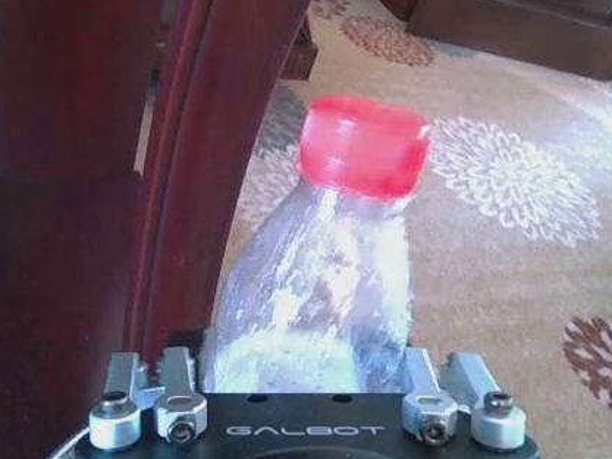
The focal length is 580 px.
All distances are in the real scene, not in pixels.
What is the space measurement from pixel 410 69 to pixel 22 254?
47.49 inches

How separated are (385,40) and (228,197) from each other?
4.619 ft

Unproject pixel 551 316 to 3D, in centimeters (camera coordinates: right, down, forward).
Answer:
(41.9, 14.8, 102.6)

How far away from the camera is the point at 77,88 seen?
0.683 meters

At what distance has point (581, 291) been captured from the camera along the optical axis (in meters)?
1.109

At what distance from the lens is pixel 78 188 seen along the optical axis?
76.3 centimetres

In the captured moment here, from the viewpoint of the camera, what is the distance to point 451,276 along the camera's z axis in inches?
39.71

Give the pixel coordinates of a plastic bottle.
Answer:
(330,282)

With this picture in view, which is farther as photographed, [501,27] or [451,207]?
[501,27]

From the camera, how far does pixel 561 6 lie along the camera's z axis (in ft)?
6.043

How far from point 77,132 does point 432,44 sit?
132.9 centimetres

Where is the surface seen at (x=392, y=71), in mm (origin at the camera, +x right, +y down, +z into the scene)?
(228, -424, 1538)

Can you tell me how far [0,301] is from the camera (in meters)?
0.610

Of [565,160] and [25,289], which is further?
[565,160]

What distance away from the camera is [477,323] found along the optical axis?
95.0cm

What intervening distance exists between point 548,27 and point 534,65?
126 mm

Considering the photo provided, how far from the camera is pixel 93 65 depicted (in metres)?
0.668

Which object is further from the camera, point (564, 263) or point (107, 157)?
point (564, 263)
